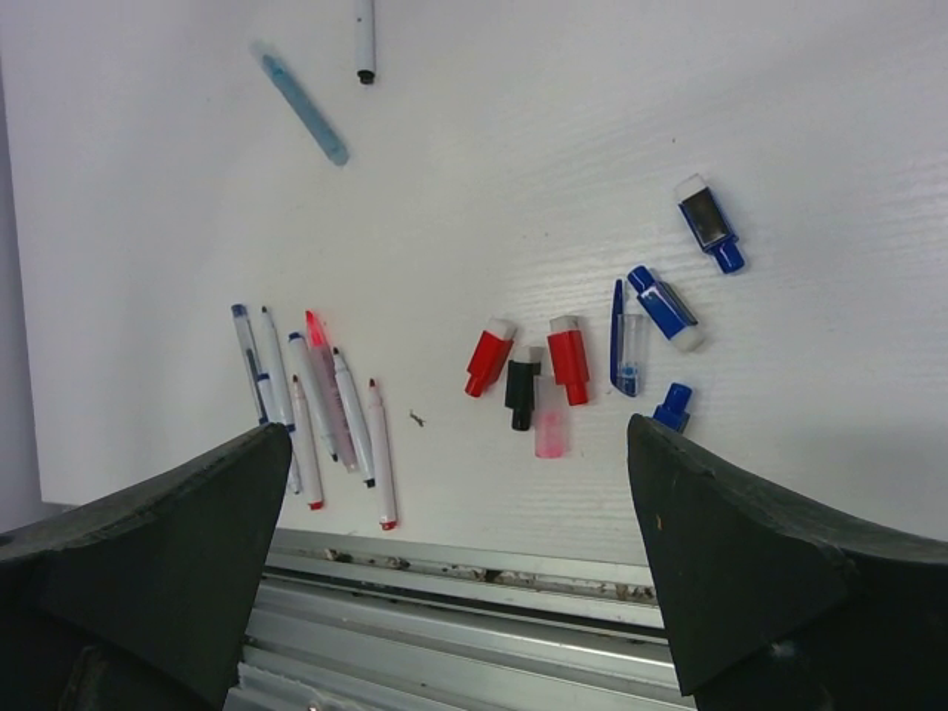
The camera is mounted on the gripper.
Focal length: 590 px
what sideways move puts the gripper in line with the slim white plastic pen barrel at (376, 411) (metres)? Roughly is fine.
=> 0.05 metres left.
